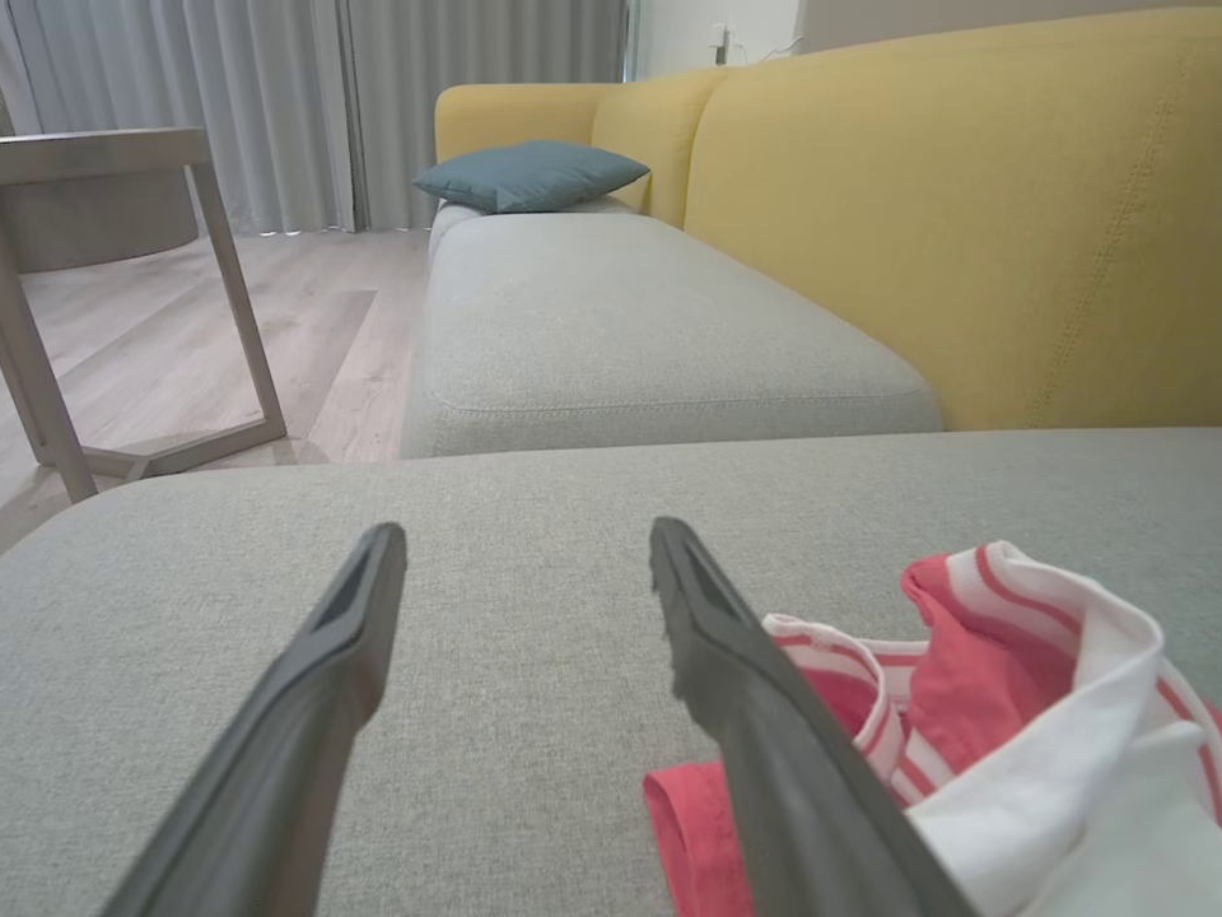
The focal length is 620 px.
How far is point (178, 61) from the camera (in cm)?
302.8
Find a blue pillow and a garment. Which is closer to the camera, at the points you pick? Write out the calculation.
Blue pillow: pixel (530, 176), depth ~ 155.0 cm
Garment: pixel (1035, 740), depth ~ 12.2 cm
Compare the depths: 12.2 < 155.0
Closer to the camera: garment
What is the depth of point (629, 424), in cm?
59.5
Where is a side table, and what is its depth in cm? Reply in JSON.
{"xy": [28, 191], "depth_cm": 72.8}
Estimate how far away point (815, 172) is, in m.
0.931
